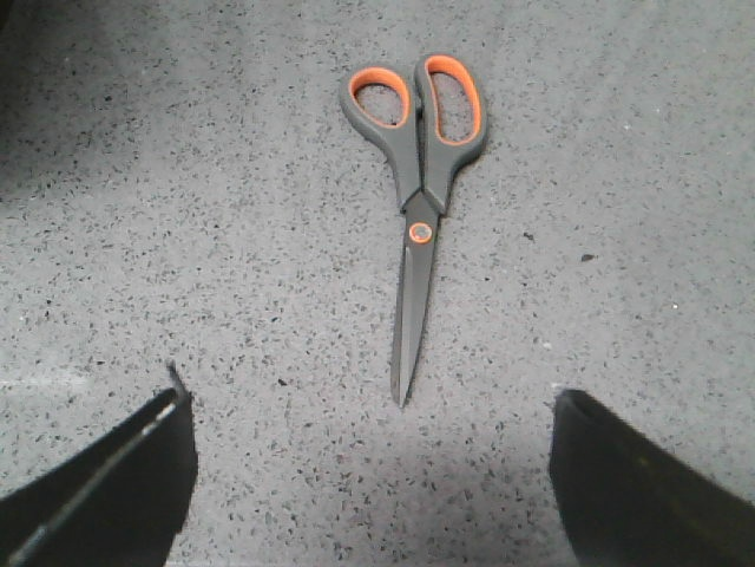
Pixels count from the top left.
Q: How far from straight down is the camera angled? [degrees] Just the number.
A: 28
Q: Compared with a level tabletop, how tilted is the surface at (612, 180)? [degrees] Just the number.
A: 0
